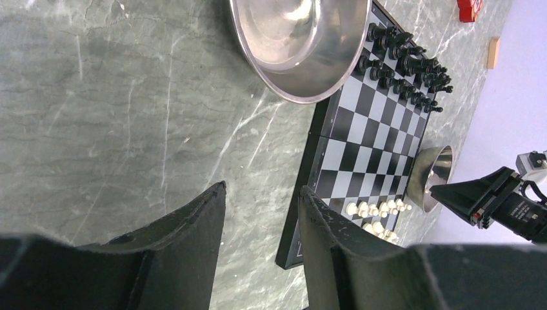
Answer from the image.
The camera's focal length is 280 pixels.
Moving straight along its axis, the tool tip reaches the level of the white pawn near [352, 209] after 3.4 in.
Looking down the gripper's axis, the fingertips are behind the small round shiny steel bowl near [300, 35] by 5.7 in.
The fingertips would draw level with the board near [367, 129] after a forward move of 5.9 in.
